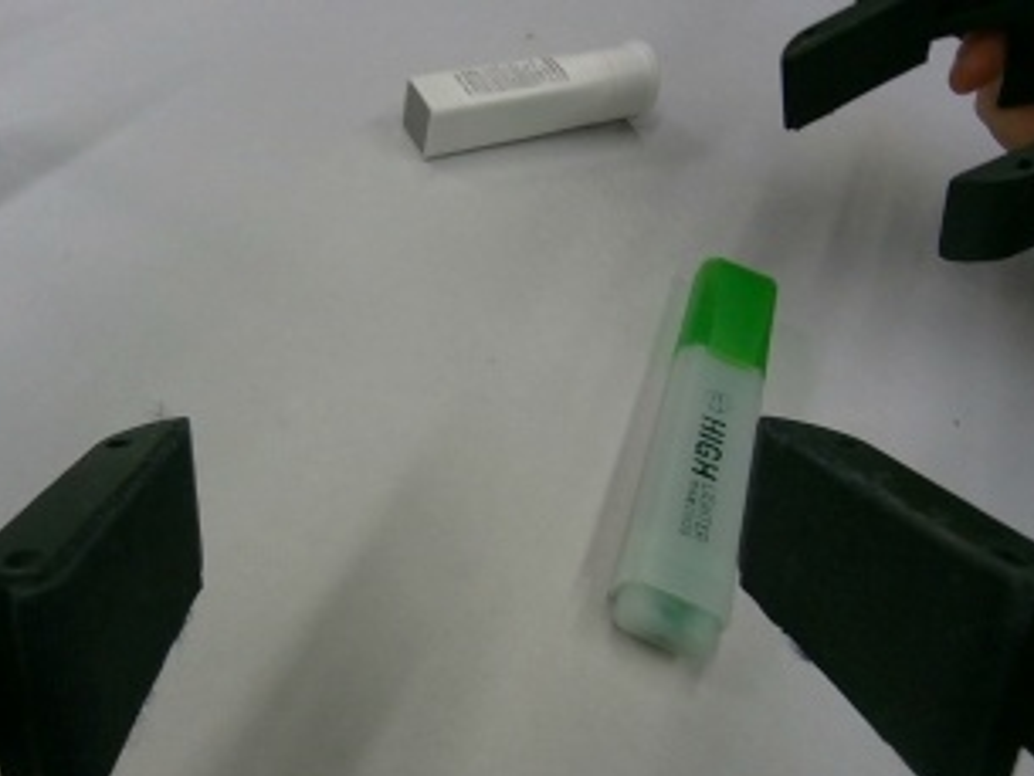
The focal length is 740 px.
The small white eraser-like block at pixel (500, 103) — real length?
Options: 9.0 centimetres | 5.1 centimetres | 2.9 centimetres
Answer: 9.0 centimetres
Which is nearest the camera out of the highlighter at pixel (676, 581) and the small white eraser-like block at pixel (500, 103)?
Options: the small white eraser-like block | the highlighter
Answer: the highlighter
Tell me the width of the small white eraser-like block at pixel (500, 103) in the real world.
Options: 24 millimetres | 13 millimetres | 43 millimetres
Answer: 24 millimetres
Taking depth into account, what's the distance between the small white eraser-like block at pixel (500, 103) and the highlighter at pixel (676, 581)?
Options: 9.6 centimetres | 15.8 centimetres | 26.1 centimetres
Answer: 15.8 centimetres
